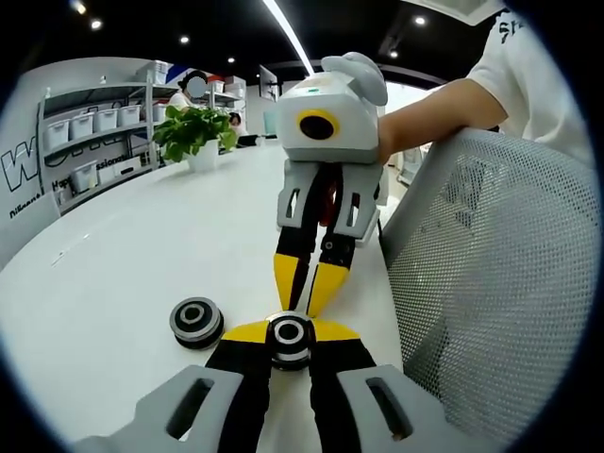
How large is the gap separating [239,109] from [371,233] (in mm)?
4980

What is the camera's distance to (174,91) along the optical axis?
195.1 centimetres

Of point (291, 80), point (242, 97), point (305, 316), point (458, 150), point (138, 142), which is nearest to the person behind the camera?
point (305, 316)

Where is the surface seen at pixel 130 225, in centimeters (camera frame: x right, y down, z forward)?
(-35.4, -1.1, 31.0)

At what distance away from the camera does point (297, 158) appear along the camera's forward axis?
159 mm

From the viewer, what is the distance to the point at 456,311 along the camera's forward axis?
110 millimetres

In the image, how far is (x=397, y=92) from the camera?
13.577 feet

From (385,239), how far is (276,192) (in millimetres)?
262

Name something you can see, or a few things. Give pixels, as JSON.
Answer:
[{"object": "rubber ring", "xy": [291, 359]}]

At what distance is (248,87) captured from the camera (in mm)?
4577

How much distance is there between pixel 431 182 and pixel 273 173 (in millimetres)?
507

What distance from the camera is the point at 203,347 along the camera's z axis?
115mm

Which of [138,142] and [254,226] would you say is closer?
[254,226]

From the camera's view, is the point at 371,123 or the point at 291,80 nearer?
the point at 371,123

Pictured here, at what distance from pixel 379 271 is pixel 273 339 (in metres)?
0.138

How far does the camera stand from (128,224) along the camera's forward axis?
0.313m

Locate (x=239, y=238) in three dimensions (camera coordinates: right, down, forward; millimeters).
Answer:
(-81, 11, 264)

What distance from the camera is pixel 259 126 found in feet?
16.370
